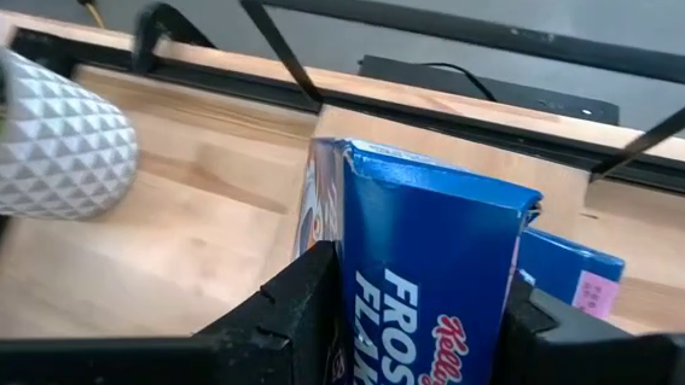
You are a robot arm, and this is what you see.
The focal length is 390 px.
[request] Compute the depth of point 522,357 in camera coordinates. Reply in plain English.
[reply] About 6.1 centimeters from the camera.
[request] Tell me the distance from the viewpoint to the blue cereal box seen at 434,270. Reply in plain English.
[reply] Roughly 6.8 centimeters.
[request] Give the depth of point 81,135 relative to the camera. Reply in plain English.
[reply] Close to 32.8 centimeters.
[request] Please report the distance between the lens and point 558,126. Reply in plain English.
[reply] Maybe 29.6 centimeters.
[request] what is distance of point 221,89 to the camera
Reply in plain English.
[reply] Roughly 37.8 centimeters.
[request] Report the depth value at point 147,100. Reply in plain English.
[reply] 40.5 centimeters, roughly.
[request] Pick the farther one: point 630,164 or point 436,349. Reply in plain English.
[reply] Point 630,164 is the farther one.
